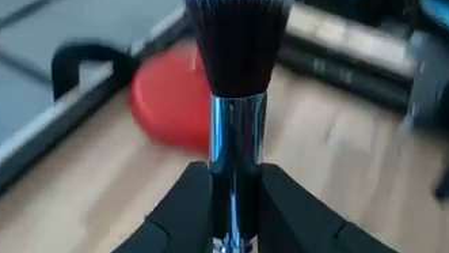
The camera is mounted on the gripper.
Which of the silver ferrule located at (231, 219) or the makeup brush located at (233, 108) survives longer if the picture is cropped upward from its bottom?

The makeup brush.

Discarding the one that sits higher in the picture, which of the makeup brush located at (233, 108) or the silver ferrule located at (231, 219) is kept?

The silver ferrule.

